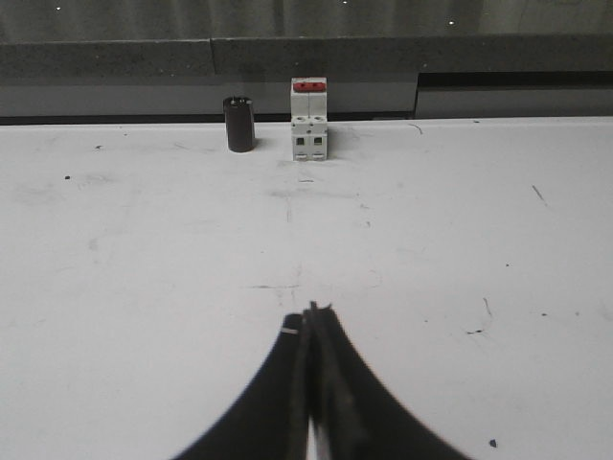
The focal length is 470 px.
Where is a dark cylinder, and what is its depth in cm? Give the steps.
Pixel: (237, 107)
Edges: (237, 97), (241, 152)
Span in pixels = sqrt((241 - 237)^2 + (152 - 97)^2) = 55 px
Actual span: about 5.6 cm
Distance from the camera = focal length * actual span / span in pixels = 470 * 5.6 / 55 = 47.9 cm
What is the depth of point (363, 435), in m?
0.07
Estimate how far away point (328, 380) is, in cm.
8.2
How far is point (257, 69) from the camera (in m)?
0.52
